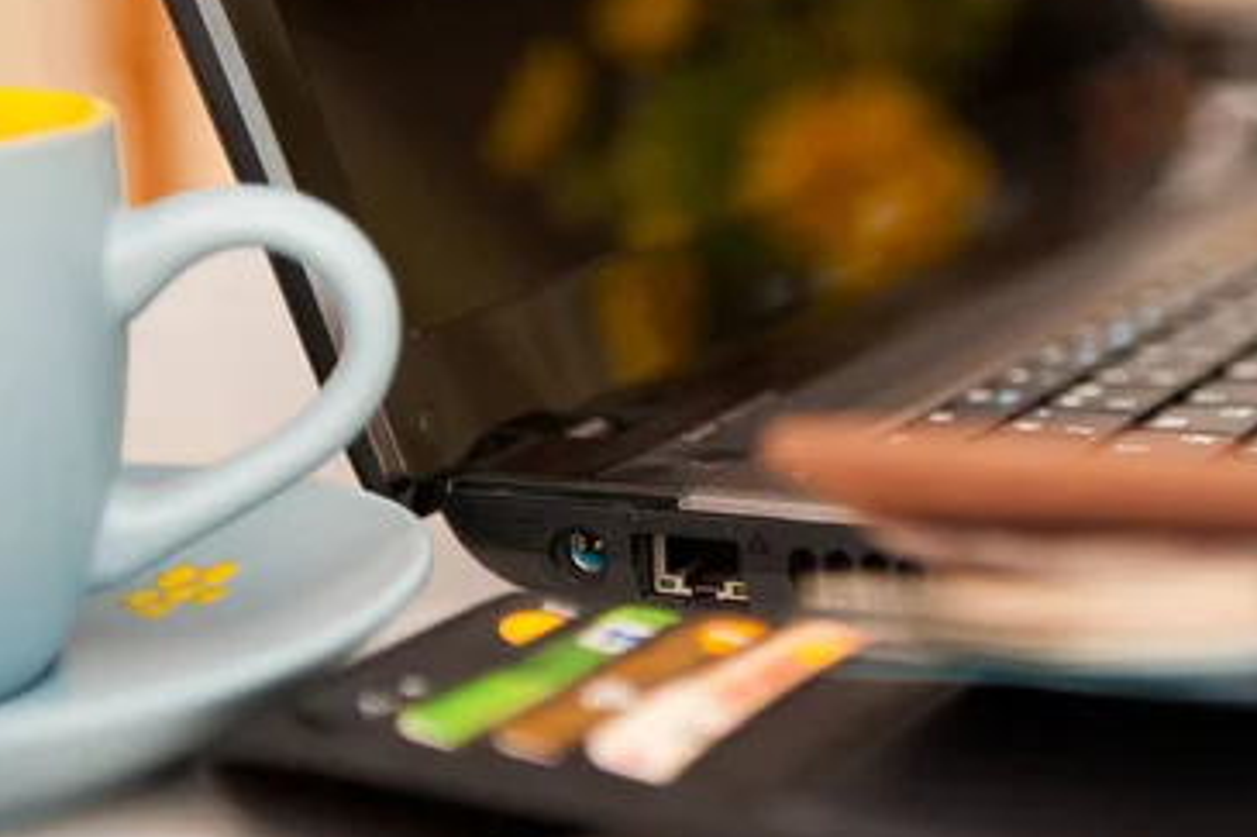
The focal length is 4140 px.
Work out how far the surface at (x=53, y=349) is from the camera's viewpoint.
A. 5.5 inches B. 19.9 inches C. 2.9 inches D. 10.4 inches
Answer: B.
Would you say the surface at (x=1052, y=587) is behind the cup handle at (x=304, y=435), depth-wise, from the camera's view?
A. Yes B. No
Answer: B.
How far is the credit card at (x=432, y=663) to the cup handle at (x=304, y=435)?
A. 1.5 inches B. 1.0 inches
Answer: A.
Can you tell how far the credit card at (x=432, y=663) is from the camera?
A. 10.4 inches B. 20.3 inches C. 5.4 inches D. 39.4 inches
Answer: B.
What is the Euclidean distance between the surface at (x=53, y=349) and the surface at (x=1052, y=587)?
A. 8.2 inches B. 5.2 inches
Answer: B.
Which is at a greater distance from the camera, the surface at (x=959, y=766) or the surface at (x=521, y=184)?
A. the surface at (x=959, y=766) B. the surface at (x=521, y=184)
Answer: B.
